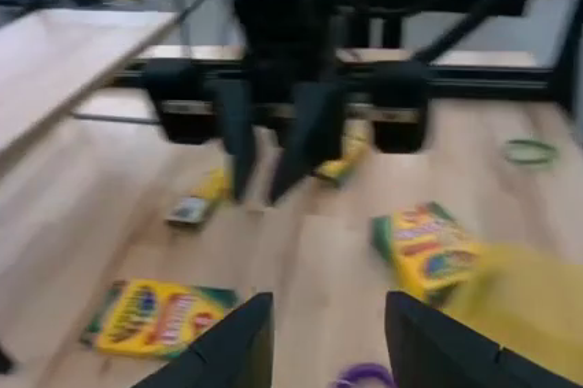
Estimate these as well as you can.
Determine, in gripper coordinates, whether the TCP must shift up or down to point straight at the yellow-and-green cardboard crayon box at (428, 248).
down

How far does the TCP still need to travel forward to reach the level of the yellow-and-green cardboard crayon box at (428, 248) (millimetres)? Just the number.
265

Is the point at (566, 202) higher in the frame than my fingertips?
Yes.

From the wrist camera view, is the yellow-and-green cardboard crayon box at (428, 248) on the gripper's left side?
No.

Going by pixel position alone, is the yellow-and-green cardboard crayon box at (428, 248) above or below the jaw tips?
Above.

